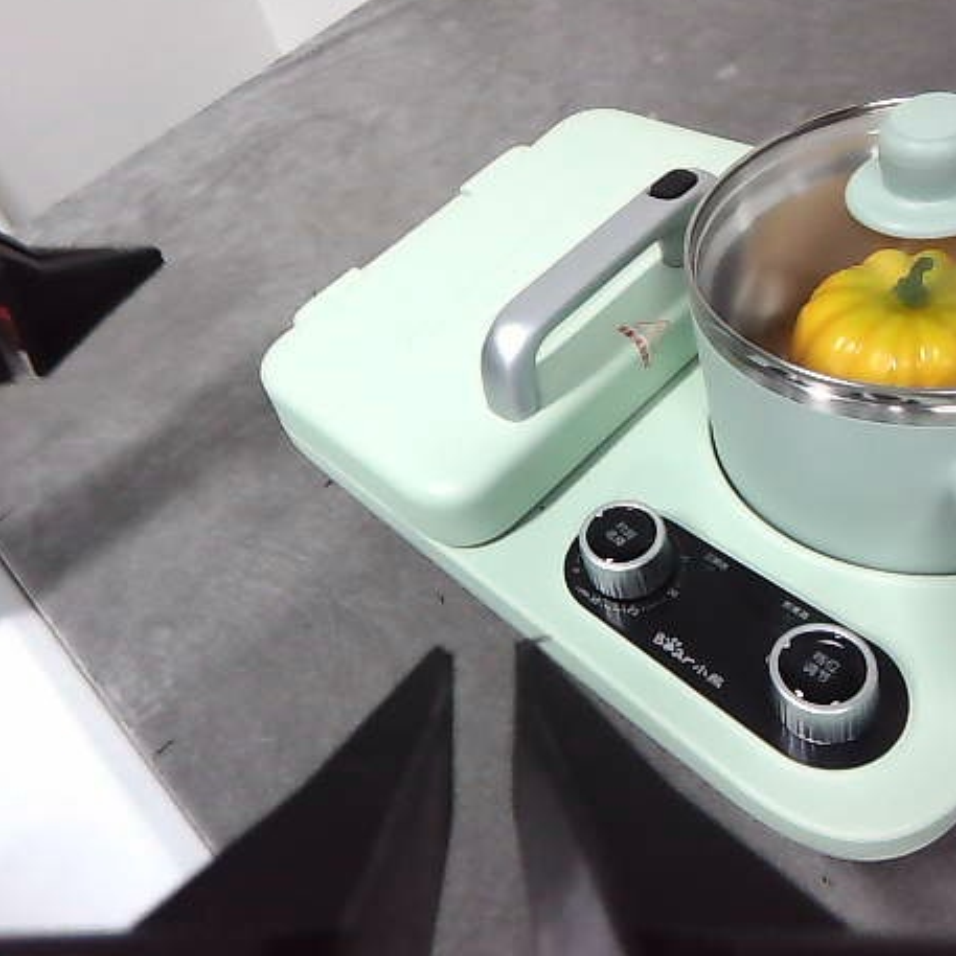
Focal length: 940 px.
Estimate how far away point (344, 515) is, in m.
0.499
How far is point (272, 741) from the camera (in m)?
0.422
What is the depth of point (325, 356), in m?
0.451
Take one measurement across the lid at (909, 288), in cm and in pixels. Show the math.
True size: about 10.0 cm
Edges: (909, 99), (909, 421)
Apparent size = 421 - 99 = 322 px
